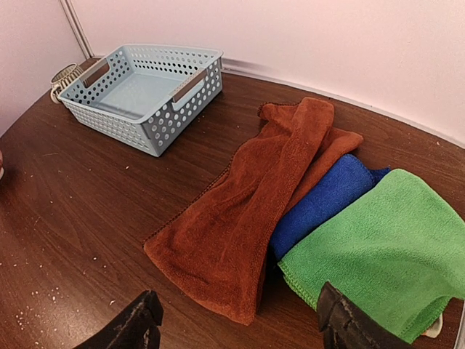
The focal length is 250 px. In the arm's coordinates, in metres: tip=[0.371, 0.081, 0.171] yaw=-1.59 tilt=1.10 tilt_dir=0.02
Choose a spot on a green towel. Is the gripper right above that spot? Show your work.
Green towel: pixel (391, 251)
Spot straight below the gripper: (254, 326)
Gap right in the picture ~ 0.118 m
Gap up in the picture ~ 0.039 m
Picture right, in the arm's axes = (cos(yaw), sin(yaw)) = (cos(-1.59), sin(-1.59)) = (-0.019, -1.000)
Picture up, in the arm's axes = (-sin(yaw), cos(yaw)) = (1.000, -0.019)
Move = gap right * picture right + gap up * picture up = 0.118 * (-0.019, -1.000) + 0.039 * (1.000, -0.019) = (0.037, -0.119) m
Goal = tip + move = (0.371, 0.081) + (0.037, -0.119) = (0.408, -0.038) m
Distance to move = sqrt(0.037**2 + (-0.119)**2) = 0.125 m
Lined up (within 0.02 m)? 0.125 >= 0.02, so no
